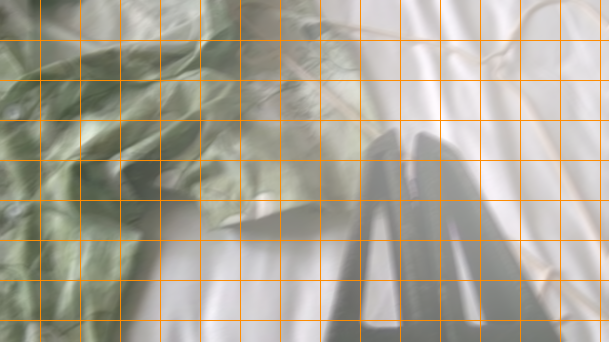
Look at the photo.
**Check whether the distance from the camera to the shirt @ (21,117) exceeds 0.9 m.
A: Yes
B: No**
B: No

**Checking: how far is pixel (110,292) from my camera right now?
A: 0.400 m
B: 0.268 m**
A: 0.400 m

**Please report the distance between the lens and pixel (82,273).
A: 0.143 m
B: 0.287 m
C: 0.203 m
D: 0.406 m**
D: 0.406 m

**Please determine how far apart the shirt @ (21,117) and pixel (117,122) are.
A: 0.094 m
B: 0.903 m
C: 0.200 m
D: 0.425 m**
A: 0.094 m

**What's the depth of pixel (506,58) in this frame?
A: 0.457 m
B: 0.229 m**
A: 0.457 m

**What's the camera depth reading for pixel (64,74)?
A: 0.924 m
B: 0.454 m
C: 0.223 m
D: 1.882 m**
B: 0.454 m

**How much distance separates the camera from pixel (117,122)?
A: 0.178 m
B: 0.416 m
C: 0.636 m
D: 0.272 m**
B: 0.416 m

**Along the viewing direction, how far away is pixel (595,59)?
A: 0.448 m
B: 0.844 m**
A: 0.448 m

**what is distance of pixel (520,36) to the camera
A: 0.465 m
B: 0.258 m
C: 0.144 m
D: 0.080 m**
A: 0.465 m

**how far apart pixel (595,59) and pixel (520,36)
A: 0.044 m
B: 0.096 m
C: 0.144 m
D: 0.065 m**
D: 0.065 m

